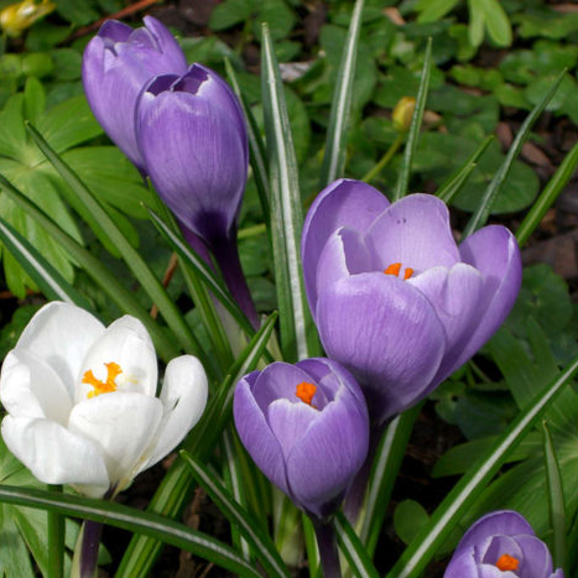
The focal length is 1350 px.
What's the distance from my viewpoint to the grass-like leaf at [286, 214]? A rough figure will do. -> 36 centimetres.
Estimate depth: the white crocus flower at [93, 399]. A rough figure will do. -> 29 centimetres.
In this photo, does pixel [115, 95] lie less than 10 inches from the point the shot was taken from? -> No.
